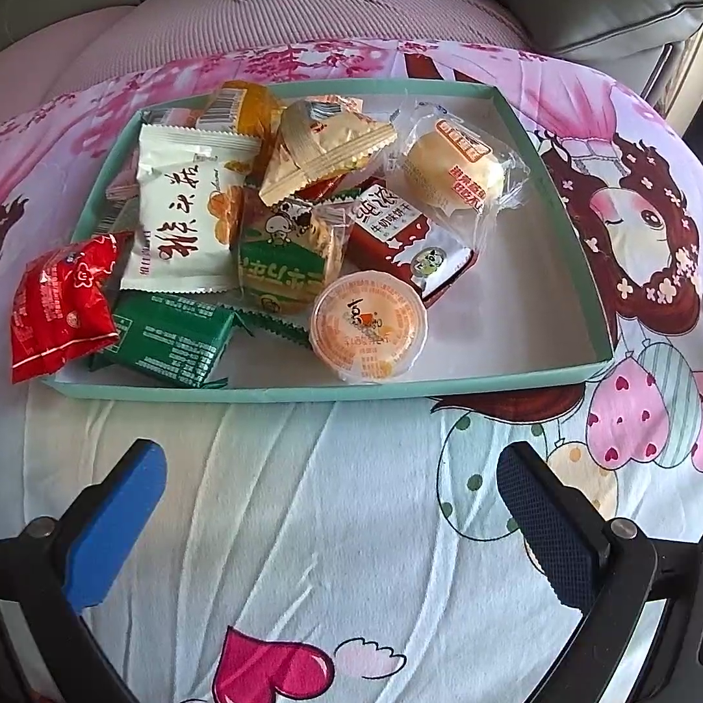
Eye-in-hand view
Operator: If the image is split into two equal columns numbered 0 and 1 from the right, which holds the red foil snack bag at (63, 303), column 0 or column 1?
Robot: column 1
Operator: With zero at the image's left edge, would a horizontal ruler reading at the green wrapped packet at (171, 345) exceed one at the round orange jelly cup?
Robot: no
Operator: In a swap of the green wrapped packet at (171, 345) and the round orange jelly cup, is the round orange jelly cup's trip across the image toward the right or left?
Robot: left
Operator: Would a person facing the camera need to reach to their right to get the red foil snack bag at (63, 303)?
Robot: yes
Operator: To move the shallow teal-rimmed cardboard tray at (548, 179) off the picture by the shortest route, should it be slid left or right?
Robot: right
